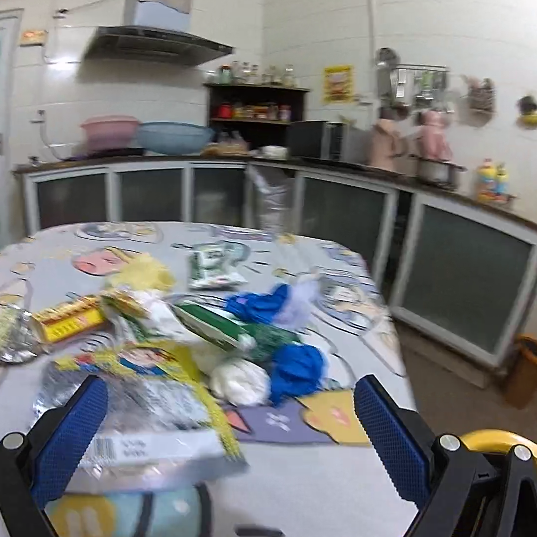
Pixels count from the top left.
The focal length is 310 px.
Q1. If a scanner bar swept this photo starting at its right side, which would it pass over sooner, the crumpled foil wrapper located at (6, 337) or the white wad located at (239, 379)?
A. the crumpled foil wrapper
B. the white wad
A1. B. the white wad

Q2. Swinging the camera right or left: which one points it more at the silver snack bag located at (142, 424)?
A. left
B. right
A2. A. left

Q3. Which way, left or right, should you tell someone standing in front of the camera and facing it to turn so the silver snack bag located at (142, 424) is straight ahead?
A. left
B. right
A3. B. right

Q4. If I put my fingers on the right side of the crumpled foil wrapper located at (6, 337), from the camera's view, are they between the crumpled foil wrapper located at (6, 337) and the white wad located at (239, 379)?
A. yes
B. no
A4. A. yes

